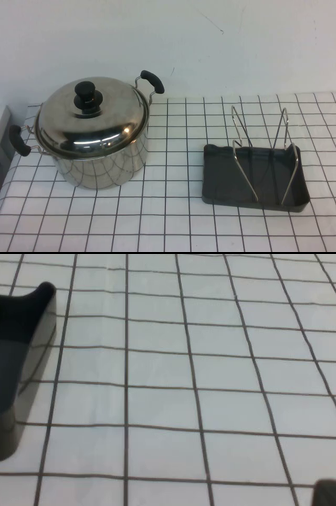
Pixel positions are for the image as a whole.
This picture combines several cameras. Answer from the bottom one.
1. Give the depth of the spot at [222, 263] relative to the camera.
approximately 51.1 centimetres
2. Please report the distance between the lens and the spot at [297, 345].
approximately 42.4 centimetres
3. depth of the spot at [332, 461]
approximately 33.6 centimetres
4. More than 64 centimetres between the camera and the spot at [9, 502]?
no
